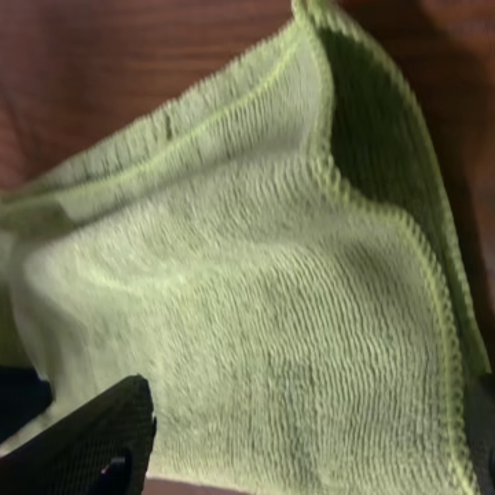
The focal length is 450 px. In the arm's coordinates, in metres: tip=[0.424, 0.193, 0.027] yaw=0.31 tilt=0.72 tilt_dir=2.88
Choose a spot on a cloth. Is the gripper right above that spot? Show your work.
Cloth: pixel (222, 260)
Going straight down, the gripper lands at: (377, 367)
Error right in the picture ≈ -0.055 m
Error up in the picture ≈ 0.026 m
Picture right, in the arm's axes = (cos(yaw), sin(yaw)) = (cos(0.31), sin(0.31)) = (0.952, 0.305)
Picture up, in the arm's axes = (-sin(yaw), cos(yaw)) = (-0.305, 0.952)
Move = error right × picture right + error up × picture up = -0.055 × (0.952, 0.305) + 0.026 × (-0.305, 0.952) = (-0.060, 0.008) m
Goal = tip + move = (0.424, 0.193) + (-0.060, 0.008) = (0.364, 0.201) m
Length of the move = √((-0.060)² + 0.008²) = 0.061 m
Lined up (within 0.02 m)? 0.061 ≥ 0.02, so no
